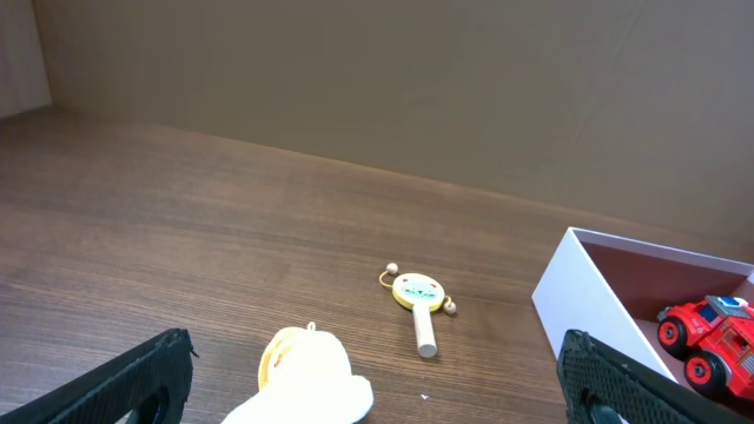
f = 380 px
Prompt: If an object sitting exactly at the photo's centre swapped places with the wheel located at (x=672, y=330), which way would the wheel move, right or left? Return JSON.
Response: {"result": "left"}

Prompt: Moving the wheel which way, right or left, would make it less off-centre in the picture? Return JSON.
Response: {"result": "left"}

